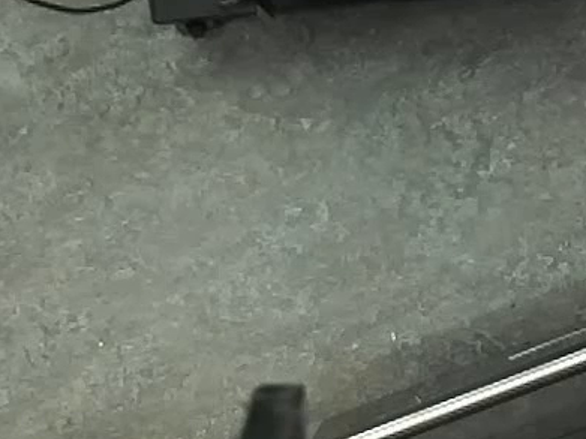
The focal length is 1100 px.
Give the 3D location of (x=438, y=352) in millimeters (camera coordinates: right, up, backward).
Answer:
(178, -163, -1320)

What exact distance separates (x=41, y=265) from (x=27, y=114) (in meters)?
0.193

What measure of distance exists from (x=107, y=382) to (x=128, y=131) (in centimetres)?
32.2

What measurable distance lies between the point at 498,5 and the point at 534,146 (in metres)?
0.172

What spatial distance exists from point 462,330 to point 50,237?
540 mm

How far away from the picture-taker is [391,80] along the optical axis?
1331 millimetres

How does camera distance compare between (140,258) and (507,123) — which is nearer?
(507,123)

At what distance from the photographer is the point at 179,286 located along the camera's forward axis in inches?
55.05

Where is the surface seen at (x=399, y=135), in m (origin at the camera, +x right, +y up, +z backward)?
(0.130, 0.101, -1.330)

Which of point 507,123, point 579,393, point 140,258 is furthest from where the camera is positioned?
point 140,258

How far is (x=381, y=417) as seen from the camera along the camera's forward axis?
2.583ft

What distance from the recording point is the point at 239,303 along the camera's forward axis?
137.9cm

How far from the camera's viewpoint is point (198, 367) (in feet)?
4.575

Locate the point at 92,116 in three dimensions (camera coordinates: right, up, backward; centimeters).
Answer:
(-25.0, 12.9, -141.9)

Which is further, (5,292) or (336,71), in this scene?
(5,292)

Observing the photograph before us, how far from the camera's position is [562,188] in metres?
1.289

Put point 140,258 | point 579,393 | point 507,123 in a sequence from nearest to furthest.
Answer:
point 579,393
point 507,123
point 140,258

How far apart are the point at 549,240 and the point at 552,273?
0.040 metres

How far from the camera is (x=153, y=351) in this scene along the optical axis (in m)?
1.409

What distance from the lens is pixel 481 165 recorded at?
51.51 inches

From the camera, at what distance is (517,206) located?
129.9 centimetres

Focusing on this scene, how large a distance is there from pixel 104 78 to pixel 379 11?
0.357 m

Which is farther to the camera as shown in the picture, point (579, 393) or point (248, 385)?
point (248, 385)
